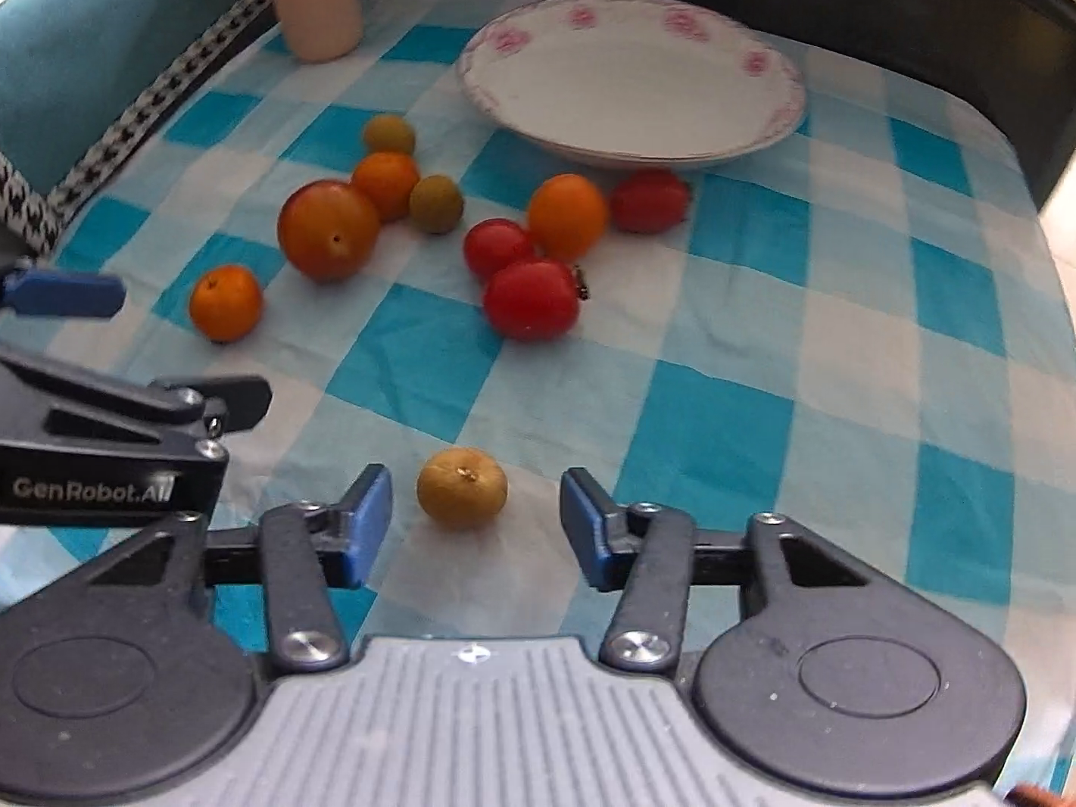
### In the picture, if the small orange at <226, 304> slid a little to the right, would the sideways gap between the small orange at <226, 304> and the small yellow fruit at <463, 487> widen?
No

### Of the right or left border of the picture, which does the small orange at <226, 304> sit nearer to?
Left

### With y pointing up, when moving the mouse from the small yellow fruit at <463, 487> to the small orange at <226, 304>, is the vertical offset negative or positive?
Positive

